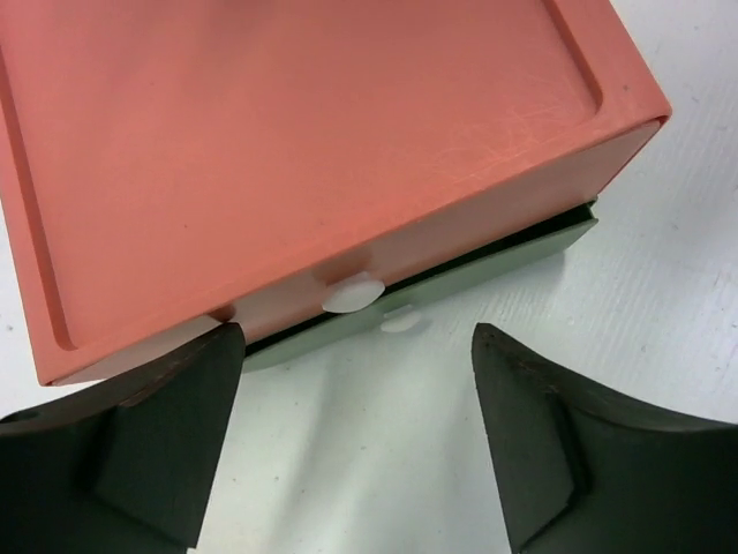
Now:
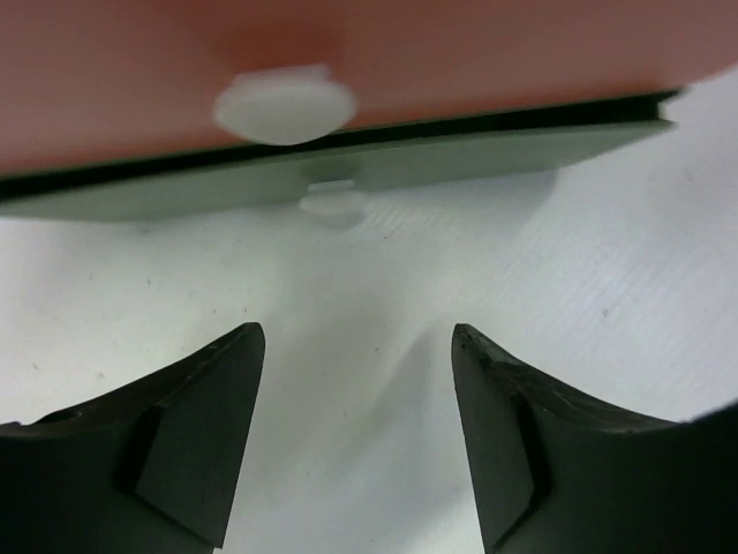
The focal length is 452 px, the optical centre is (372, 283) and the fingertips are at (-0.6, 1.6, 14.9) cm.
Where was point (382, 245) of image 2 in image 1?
[449, 338]
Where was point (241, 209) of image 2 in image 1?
[347, 338]
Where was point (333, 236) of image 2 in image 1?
[413, 340]
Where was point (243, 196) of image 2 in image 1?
[346, 331]
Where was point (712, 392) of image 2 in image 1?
out of view
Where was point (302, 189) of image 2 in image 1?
[381, 318]
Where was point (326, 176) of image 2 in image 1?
[393, 307]
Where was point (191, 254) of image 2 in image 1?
[320, 377]
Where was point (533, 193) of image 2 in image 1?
[551, 269]
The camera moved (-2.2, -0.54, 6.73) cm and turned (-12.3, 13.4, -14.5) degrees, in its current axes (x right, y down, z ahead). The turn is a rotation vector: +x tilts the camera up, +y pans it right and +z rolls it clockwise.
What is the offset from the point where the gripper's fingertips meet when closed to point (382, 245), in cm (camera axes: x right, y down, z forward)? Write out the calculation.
In image 1: (449, 338)
Lens distortion: small
Corrected for the turn = (449, 338) rotated by (12.3, -13.4, 14.5) degrees = (339, 245)
Parallax in x = 339 − 382 = -43 px
Pixels from centre = 339 − 372 = -33 px
Depth = (focal length × move right − pixels from centre × move ahead) / parallax = (452 × (-2.2) − (-33) × 6.73) / (-43) = (-994.4 − (-222.09)) / (-43) = -772.31 / (-43) = 18.0 cm
Right of the camera = (x − centre x) × depth / focal length = (382 − 372) × 18.0 / 452 = 0.4 cm
Down from the camera = (y − centre y) × depth / focal length = (245 − 283) × 18.0 / 452 = -1.5 cm
From the fingertips = (right, down, depth) − fingertips = (0.4, -1.5, 18.0) − (-0.6, 1.6, 14.9) = (1.0, -3.1, 3.1) cm
Between the fingers? no
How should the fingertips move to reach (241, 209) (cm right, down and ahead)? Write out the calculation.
In image 1: (347, 338)
Lens distortion: small
Corrected for the turn = (347, 338) rotated by (12.3, -13.4, 14.5) degrees = (237, 219)
Parallax in y = 219 − 209 = 10 px
Pixels from centre = 219 − 283 = -64 px
Depth = (focal length × move down − pixels from centre × move ahead) / parallax = (452 × (-0.54) − (-64) × 6.73) / 10 = (-244.08 − (-430.72)) / 10 = 186.64 / 10 = 18.7 cm
Right of the camera = (x − centre x) × depth / focal length = (241 − 372) × 18.7 / 452 = -5.4 cm
Down from the camera = (y − centre y) × depth / focal length = (209 − 283) × 18.7 / 452 = -3.1 cm
From the fingertips = (right, down, depth) − fingertips = (-5.4, -3.1, 18.7) − (-0.6, 1.6, 14.9) = (-4.8, -4.7, 3.8) cm
Between the fingers? no
